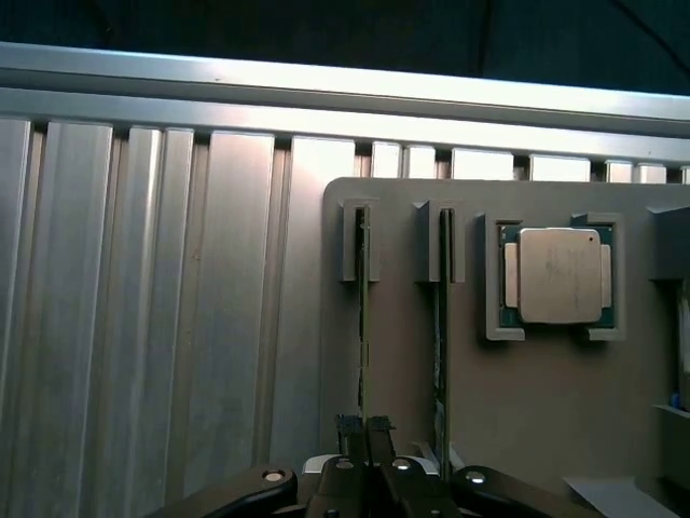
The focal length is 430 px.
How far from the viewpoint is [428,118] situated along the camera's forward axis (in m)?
0.214

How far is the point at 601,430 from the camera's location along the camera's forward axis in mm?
199

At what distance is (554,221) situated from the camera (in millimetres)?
204

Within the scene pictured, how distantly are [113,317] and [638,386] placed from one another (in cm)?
25.4

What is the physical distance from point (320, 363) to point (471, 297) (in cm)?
7.8

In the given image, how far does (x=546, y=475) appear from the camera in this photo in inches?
7.76

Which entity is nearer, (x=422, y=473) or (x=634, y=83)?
(x=422, y=473)

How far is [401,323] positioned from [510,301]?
0.050 metres

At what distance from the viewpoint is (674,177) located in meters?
0.218

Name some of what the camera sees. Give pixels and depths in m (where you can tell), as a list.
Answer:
- flat grey plastic holder [518,400]: 0.198 m
- ram [363,313]
- square silver-capped processor [560,275]: 0.188 m
- ribbed aluminium table [163,303]: 0.204 m

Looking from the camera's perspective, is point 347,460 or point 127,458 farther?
point 127,458

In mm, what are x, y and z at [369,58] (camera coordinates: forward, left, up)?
(1069, -64, 519)

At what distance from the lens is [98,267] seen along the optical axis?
8.00 inches

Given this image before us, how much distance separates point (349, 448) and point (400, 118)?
0.161 m

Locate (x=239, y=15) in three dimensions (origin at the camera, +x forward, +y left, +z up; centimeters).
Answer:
(106.1, 26.3, 62.6)

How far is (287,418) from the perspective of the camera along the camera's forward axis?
20.1cm

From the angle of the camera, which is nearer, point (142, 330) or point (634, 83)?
point (142, 330)

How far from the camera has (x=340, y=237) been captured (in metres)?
0.201
